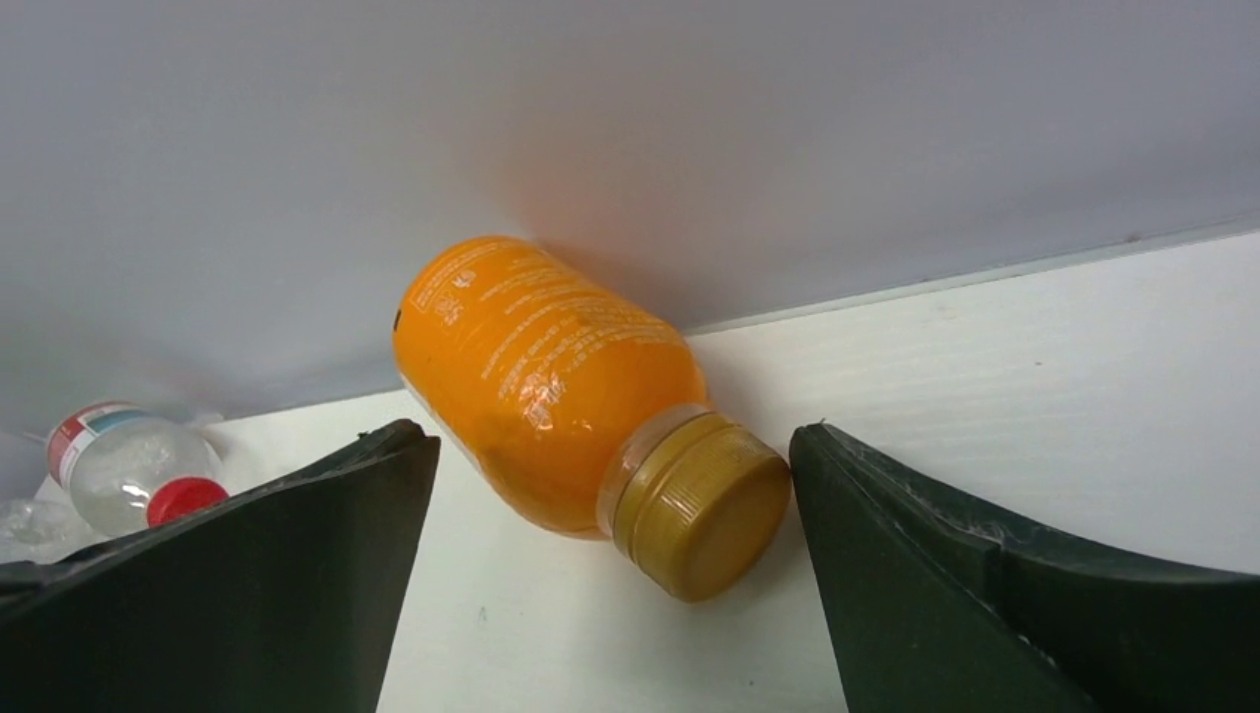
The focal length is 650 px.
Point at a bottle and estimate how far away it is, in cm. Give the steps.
Location: (553, 375)
Edge pixels: (526, 518), (648, 316)
Span in pixels = sqrt((648 - 526)^2 + (518 - 316)^2) = 236 px
Real span: about 5.6 cm
Depth = focal length * real span / span in pixels = 650 * 5.6 / 236 = 15.4 cm
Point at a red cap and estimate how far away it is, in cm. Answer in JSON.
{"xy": [190, 493], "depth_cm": 28.8}
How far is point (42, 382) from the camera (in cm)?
46.2
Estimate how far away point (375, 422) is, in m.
0.30
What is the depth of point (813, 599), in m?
0.14
